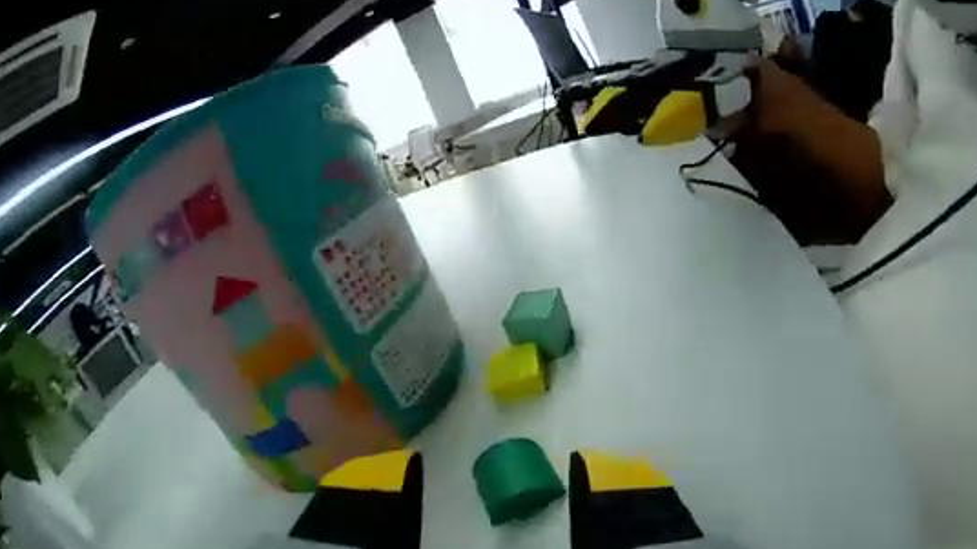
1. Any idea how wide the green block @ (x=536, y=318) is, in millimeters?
roughly 38 mm
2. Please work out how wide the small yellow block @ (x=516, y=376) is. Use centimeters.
roughly 3.0 cm
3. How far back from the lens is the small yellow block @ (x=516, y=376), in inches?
roughly 7.6 in
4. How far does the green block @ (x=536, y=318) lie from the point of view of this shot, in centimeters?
roughly 20.9 cm
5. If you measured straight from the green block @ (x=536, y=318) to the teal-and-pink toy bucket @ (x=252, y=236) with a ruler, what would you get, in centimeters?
roughly 15.0 cm
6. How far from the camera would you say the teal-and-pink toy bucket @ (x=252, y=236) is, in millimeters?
roughly 140 mm
